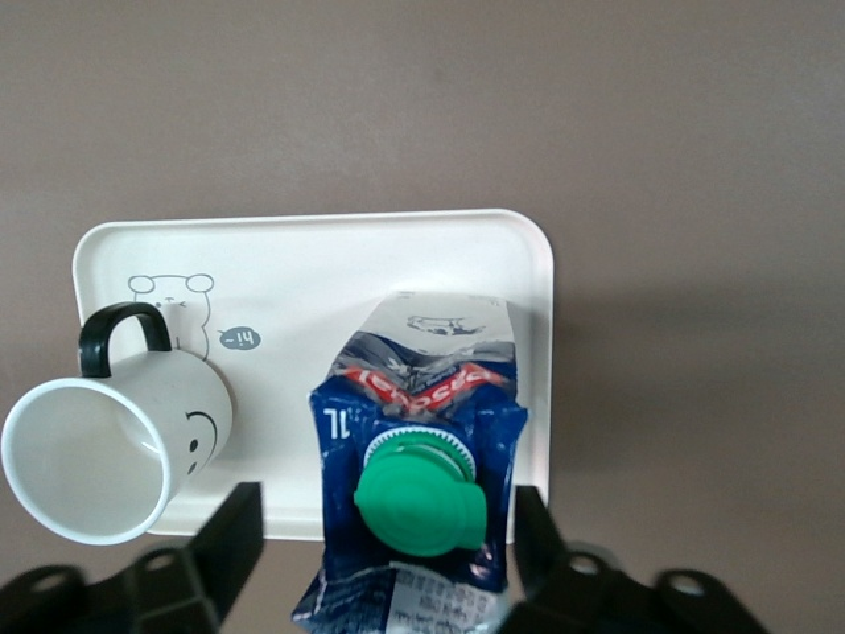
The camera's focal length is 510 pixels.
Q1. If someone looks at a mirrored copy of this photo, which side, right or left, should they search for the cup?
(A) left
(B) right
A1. (B) right

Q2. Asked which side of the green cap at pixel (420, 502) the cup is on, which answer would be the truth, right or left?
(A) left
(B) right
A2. (A) left

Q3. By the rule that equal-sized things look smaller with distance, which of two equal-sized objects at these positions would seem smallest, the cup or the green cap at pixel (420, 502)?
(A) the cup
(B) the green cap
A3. (A) the cup

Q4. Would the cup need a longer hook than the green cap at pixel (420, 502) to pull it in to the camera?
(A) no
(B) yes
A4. (B) yes

